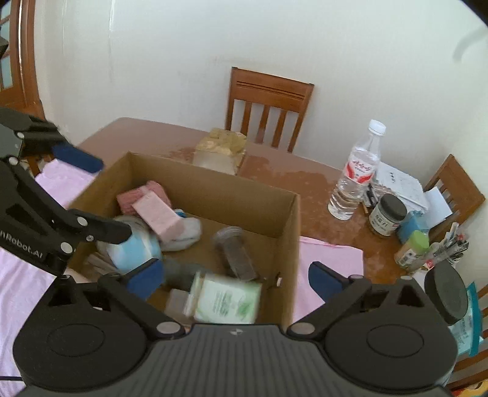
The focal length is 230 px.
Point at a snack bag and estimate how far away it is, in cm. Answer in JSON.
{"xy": [221, 151], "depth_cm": 46.8}
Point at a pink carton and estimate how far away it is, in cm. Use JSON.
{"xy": [156, 214], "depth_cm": 30.4}
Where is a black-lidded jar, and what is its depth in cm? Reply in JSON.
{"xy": [387, 215], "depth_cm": 40.3}
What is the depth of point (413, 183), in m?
0.88
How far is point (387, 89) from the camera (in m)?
0.80
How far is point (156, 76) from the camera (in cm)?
104.6
